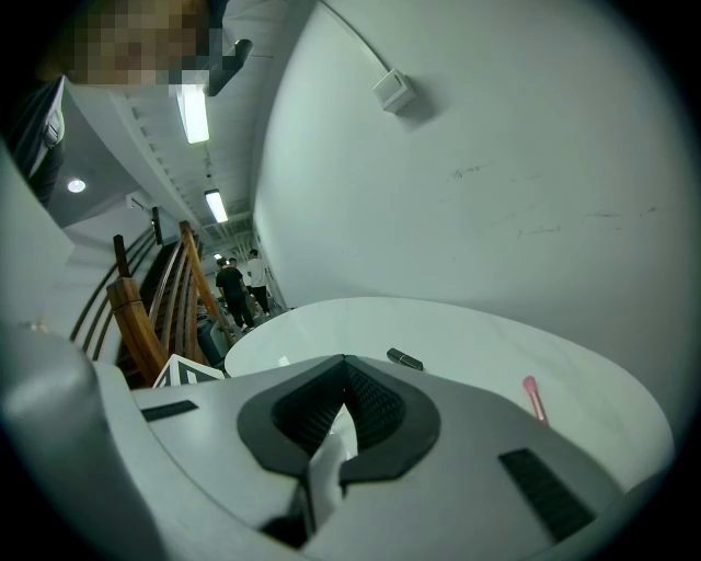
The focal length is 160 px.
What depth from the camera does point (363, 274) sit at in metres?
0.71

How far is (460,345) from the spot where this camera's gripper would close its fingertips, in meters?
0.28

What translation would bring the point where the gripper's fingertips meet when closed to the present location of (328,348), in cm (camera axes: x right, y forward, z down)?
(-4.8, 31.0, 14.1)

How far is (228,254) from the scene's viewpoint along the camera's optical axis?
3.77 meters

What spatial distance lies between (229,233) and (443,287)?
4.64 metres

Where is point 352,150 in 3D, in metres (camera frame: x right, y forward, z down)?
(0.012, 0.499, -0.440)

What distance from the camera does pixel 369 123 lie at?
1.310 feet

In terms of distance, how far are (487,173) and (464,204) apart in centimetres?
8.3

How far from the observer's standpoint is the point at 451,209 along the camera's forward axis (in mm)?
337

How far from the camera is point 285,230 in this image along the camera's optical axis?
143.5cm

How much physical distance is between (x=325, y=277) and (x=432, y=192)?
80.5 centimetres

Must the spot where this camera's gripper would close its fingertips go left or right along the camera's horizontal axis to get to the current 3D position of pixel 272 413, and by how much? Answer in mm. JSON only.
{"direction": "left", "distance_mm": 21}

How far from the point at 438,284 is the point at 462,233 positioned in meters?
0.16

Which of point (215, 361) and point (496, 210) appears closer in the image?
point (496, 210)

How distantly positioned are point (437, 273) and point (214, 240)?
4.87 m

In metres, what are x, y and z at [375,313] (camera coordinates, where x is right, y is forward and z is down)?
(0.086, 0.531, 0.124)

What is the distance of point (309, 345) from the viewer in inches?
18.26

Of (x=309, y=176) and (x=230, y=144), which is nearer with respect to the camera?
(x=309, y=176)

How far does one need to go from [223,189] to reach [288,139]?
2196mm

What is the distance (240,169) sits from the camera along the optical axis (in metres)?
1.89

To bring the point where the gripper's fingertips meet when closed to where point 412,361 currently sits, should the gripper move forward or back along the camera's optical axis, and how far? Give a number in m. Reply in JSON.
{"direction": "forward", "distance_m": 0.150}

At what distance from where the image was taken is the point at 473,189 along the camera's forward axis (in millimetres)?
280

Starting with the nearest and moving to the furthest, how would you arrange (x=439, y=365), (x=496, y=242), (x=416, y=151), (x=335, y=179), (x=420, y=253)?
1. (x=439, y=365)
2. (x=496, y=242)
3. (x=416, y=151)
4. (x=420, y=253)
5. (x=335, y=179)

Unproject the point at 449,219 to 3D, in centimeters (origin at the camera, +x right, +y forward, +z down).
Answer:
(24.2, 35.1, -13.6)

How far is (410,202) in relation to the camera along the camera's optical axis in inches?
16.47

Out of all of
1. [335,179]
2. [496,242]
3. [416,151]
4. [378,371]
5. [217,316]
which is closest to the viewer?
[378,371]

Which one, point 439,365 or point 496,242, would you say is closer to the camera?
point 439,365
